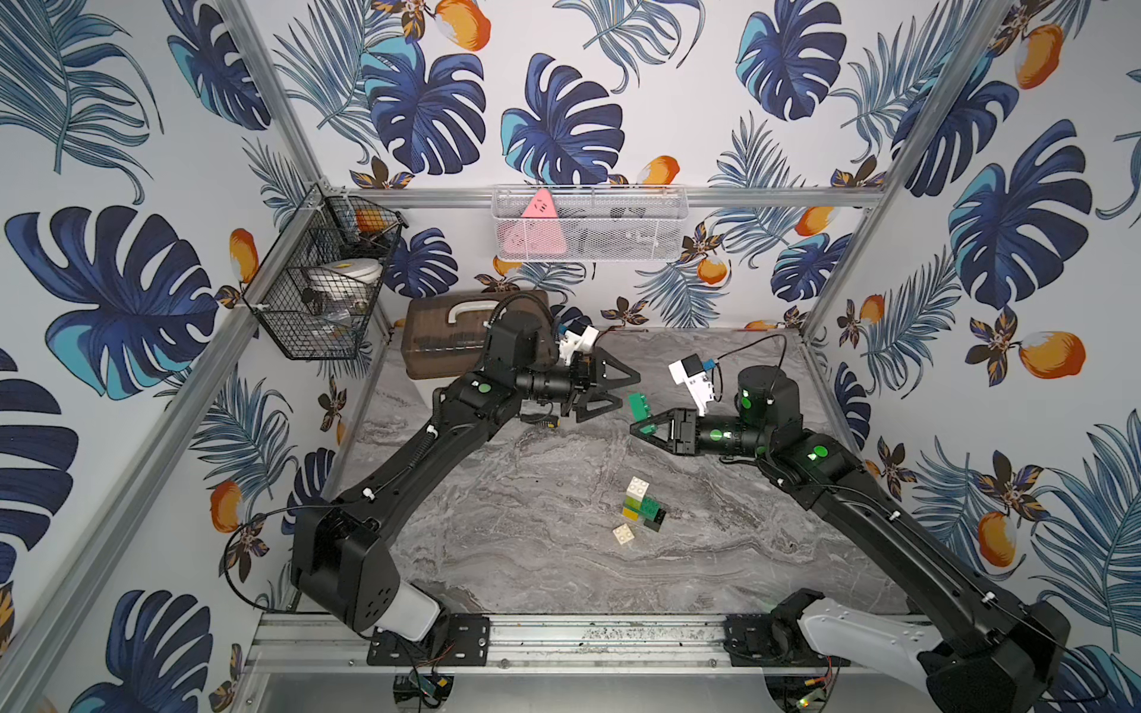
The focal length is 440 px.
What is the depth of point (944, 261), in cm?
80.9
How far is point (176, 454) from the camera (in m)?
0.568
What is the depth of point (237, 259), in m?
0.725
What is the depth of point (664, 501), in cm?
92.2
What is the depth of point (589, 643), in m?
0.769
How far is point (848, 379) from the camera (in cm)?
110.5
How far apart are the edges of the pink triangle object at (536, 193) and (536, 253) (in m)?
0.119
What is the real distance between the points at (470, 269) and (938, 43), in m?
0.999
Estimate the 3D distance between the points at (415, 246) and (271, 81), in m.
0.385
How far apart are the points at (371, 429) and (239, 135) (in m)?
0.610
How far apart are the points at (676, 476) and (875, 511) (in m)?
0.502
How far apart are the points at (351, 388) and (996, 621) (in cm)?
119.6
